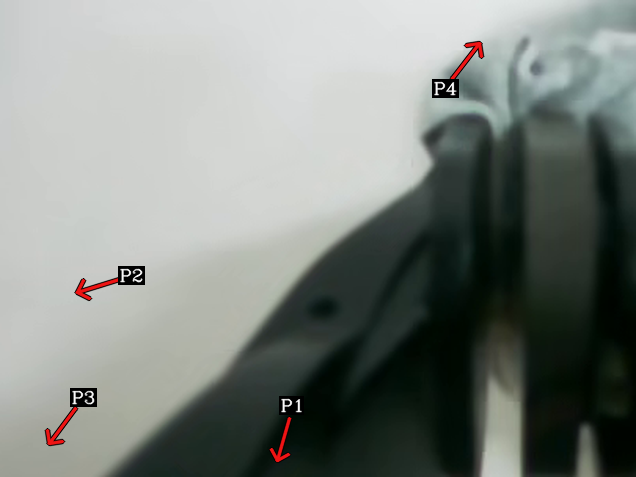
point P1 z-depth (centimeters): 7.0
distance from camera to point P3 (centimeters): 34.2
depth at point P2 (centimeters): 33.0
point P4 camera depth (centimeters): 22.6
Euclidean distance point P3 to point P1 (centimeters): 29.2
